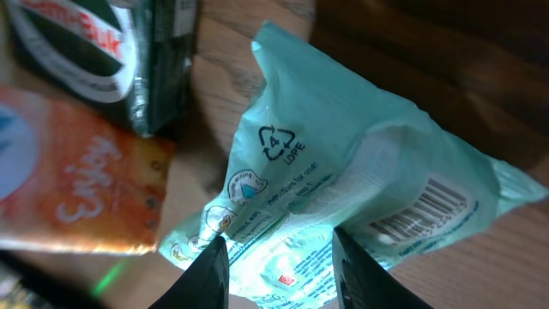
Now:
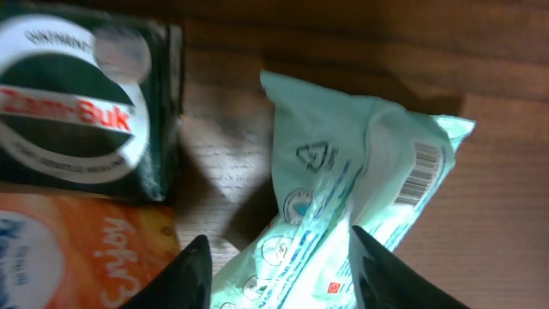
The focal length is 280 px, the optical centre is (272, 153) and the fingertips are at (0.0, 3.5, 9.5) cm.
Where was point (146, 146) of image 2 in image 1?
[134, 79]
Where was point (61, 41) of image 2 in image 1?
out of view
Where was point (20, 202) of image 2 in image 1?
[16, 98]
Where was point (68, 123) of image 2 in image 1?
[71, 32]
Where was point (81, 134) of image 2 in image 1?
[83, 48]
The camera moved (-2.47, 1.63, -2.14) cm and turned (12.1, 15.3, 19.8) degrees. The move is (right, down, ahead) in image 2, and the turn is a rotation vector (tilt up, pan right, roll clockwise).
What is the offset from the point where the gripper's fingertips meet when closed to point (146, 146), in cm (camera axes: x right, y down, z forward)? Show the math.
In image 1: (134, 79)
Lens distortion: small
Without the rotation = (134, 79) rotated by (-12.1, -15.3, -19.8) degrees = (18, 205)
Parallax in x = 18 - 146 = -128 px
Pixels from centre = 18 - 272 = -254 px
Depth = (focal length · move right - pixels from centre · move ahead) / parallax = (280 · (-2.47) - (-254) · (-2.14)) / (-128) = (-691.6 - 543.56) / (-128) = -1235.16 / (-128) = 9.6 cm
Right of the camera = (x - centre x) · depth / focal length = (146 - 272) · 9.6 / 280 = -4.3 cm
Down from the camera = (y - centre y) · depth / focal length = (146 - 153) · 9.6 / 280 = -0.2 cm
From the fingertips = (right, down, depth) - fingertips = (-4.3, -0.2, 9.6) - (0.0, 3.5, 9.5) = (-4.3, -3.7, 0.1) cm
Between the fingers? no
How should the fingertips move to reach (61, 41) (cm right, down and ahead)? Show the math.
In image 1: out of view, so can't triangulate
Estimated depth ≈ 8.3 cm
Right of the camera = (x - centre x) · depth / focal length = (61 - 272) · 8.3 / 280 = -6.3 cm
Down from the camera = (y - centre y) · depth / focal length = (41 - 153) · 8.3 / 280 = -3.3 cm
From the fingertips = (right, down, depth) - fingertips = (-6.3, -3.3, 8.3) - (0.0, 3.5, 9.5) = (-6.3, -6.8, -1.2) cm
Between the fingers? no
